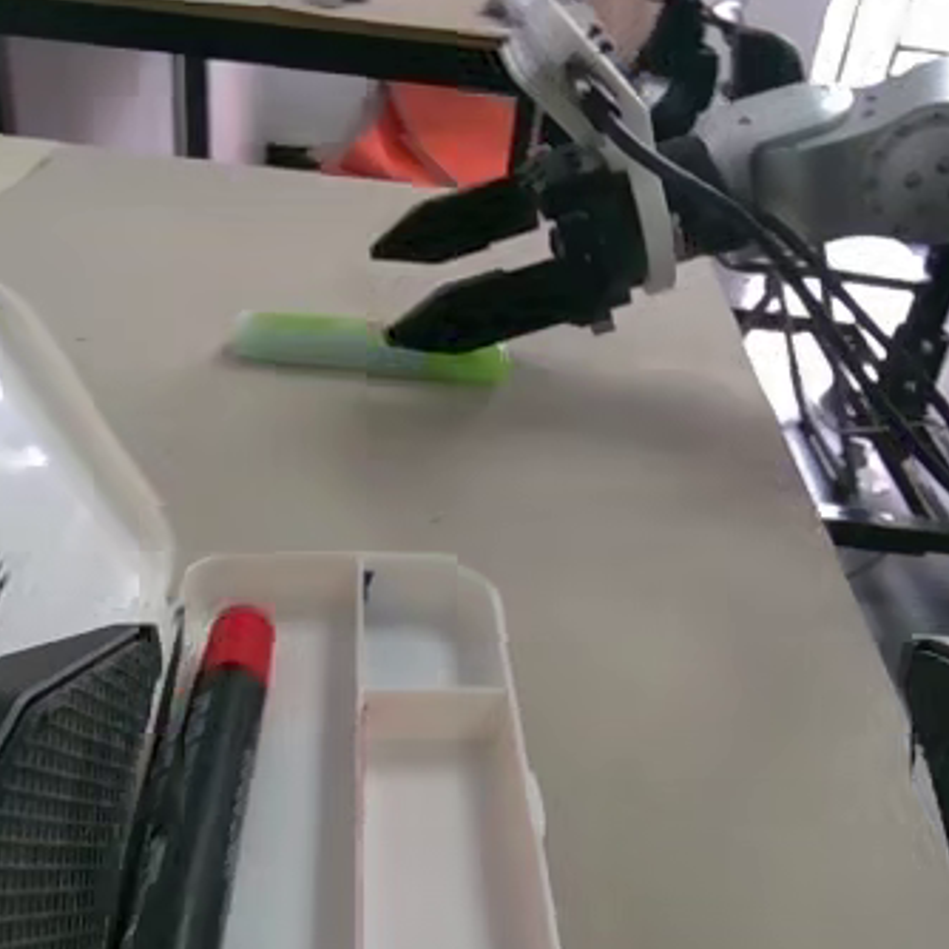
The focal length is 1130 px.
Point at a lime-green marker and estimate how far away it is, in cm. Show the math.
Location: (271, 339)
Edge pixels: (238, 332), (509, 364)
Size in pixels = √((509 − 238)² + (364 − 332)²) = 273 px
Actual size ≈ 11.1 cm
Distance from the camera = focal length × actual size ÷ size in pixels = 1130 × 11.1 ÷ 273 = 45.9 cm
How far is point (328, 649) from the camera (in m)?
0.30
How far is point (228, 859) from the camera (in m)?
0.23
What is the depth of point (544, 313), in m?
0.43
